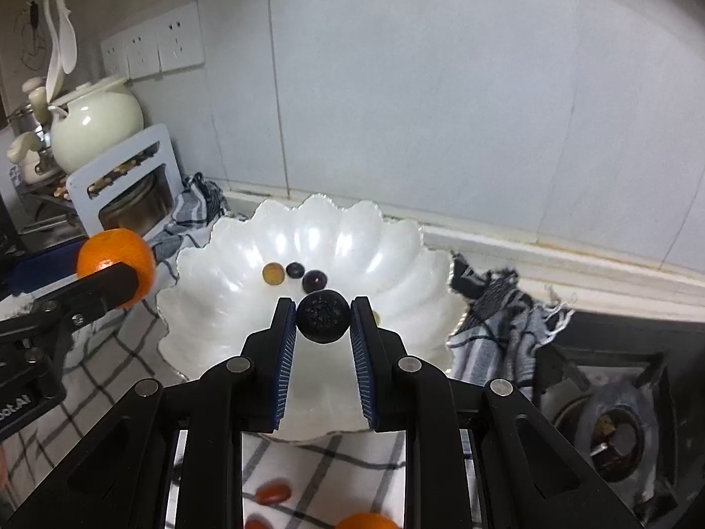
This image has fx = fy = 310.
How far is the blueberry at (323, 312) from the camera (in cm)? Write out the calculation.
Real span ≈ 2.2 cm
Edges: (323, 289), (323, 343)
Apparent span = 343 - 289 = 54 px
Depth = focal length × real span / apparent span = 310 × 2.2 / 54 = 12.6 cm
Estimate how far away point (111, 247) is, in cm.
12.3
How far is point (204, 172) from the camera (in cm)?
46.7
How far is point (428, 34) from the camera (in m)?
0.25
